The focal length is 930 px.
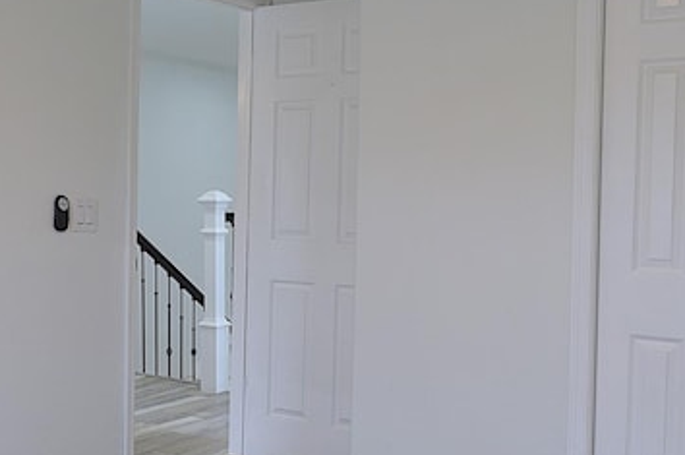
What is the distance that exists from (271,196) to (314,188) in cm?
23

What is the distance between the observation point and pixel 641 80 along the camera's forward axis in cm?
288

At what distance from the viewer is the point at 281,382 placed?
426cm

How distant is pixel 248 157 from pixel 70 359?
1.35 m

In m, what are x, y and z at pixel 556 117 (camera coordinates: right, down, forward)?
(0.66, -0.34, 2.96)

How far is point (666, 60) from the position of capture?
284 cm

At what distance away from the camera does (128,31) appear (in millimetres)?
3631

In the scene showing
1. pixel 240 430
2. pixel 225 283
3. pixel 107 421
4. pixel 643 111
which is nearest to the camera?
pixel 643 111

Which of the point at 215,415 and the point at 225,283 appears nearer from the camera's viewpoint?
the point at 215,415

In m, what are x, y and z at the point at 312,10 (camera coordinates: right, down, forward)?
(-0.14, -0.97, 4.15)

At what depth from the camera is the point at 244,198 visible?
4.33 metres

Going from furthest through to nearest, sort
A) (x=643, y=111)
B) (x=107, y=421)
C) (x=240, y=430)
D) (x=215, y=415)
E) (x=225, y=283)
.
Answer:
(x=225, y=283) > (x=215, y=415) > (x=240, y=430) > (x=107, y=421) > (x=643, y=111)

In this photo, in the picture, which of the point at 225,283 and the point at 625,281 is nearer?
the point at 625,281

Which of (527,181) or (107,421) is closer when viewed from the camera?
(527,181)

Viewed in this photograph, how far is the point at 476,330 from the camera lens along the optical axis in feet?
10.2

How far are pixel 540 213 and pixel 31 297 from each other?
1.78 meters

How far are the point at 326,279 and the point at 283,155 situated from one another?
597mm

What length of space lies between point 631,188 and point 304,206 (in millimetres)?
1642

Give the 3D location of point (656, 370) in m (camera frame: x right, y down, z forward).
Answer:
(0.92, 0.42, 2.86)

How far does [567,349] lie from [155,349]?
13.8 feet

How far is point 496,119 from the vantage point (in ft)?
10.1

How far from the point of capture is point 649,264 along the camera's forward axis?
2.87 meters

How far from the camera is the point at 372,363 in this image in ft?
10.8
